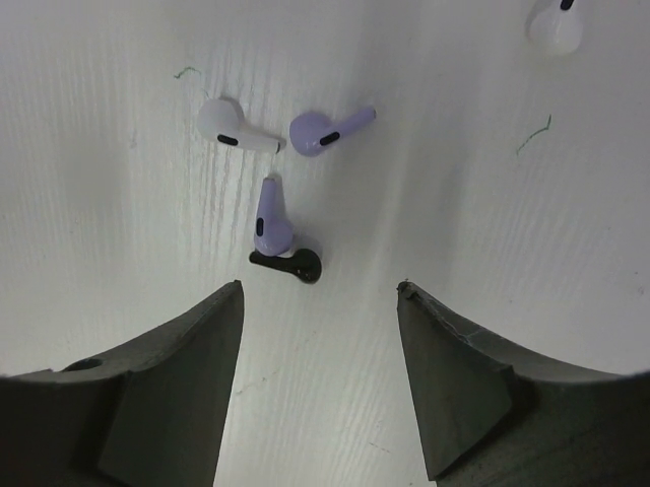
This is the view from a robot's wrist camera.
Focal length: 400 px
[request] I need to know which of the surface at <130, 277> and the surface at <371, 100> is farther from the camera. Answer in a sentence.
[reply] I'd go with the surface at <130, 277>.
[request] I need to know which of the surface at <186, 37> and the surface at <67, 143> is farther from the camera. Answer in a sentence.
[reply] I'd go with the surface at <67, 143>.
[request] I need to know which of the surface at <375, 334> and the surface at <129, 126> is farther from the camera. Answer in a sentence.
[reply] I'd go with the surface at <375, 334>.
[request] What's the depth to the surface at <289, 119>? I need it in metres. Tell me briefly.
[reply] Looks like 0.156 m.
